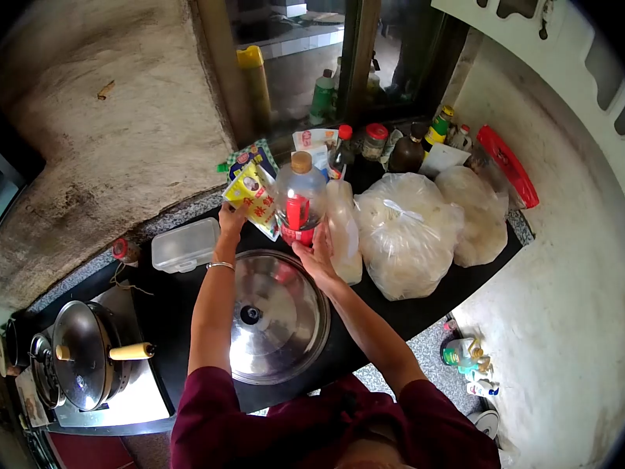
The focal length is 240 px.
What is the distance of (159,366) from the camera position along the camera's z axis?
48.5cm

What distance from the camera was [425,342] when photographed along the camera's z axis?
4.133ft

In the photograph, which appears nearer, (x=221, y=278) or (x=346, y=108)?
(x=221, y=278)

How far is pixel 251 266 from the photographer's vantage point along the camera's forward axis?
0.643 metres

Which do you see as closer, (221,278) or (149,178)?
(221,278)

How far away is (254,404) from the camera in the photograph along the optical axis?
0.468 metres

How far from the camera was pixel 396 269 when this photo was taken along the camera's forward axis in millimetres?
468

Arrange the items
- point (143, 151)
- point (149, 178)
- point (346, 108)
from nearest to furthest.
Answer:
point (143, 151), point (149, 178), point (346, 108)

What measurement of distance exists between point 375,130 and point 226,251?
525 mm

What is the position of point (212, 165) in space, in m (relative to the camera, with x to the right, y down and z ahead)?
(-0.255, -0.183, 0.563)

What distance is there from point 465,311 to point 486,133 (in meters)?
1.035

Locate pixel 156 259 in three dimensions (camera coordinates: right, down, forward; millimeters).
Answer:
(-420, 61, 546)

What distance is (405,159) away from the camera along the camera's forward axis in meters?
0.662

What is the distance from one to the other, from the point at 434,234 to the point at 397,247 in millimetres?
87

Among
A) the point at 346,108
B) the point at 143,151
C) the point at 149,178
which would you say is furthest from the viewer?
the point at 346,108

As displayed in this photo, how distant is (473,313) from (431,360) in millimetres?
404

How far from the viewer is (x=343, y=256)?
0.534 metres

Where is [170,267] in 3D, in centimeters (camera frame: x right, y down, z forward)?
(-37.2, 8.3, 54.5)

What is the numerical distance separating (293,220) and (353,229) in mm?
134

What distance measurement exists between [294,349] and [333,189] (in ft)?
1.311

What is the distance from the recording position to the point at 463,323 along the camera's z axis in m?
1.189

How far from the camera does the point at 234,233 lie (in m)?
0.476

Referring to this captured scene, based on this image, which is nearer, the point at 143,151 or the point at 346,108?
the point at 143,151
